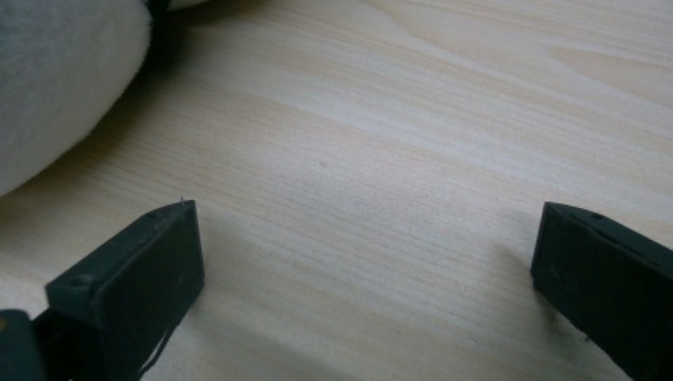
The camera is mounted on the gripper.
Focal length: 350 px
Prompt: If you measured from the camera, would point (130, 34) or point (184, 288) be closer? Answer in a sentence.
Response: Point (184, 288) is closer to the camera.

Prompt: If you measured from the camera, would point (578, 234) or point (481, 272) be closer? Answer in a sentence.
Response: Point (578, 234) is closer to the camera.

Prompt: If you measured from the camera, would point (96, 129) or point (423, 362) be closer? Answer in a sentence.
Response: Point (423, 362) is closer to the camera.

